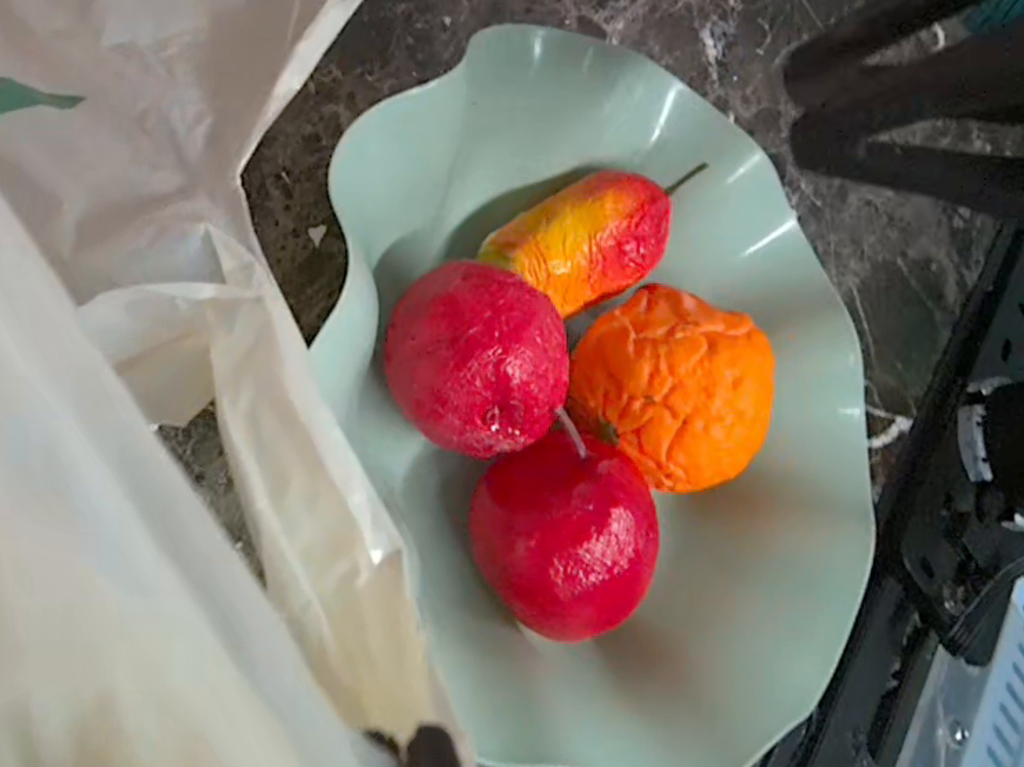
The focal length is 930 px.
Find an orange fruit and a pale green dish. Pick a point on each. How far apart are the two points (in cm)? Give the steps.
Orange fruit: pixel (670, 360), depth ≈ 30.3 cm
Pale green dish: pixel (652, 705), depth ≈ 28.6 cm
Gap in the image plane ≈ 9.8 cm
Depth gap = 30.3 - 28.6 = 1.7 cm
Straight-line distance = sqrt(gap in the image plane^2 + depth gap^2) = sqrt(9.8^2 + 1.7^2) = 9.9 cm
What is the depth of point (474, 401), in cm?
27.2
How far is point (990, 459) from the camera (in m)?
0.445
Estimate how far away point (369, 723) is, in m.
0.097
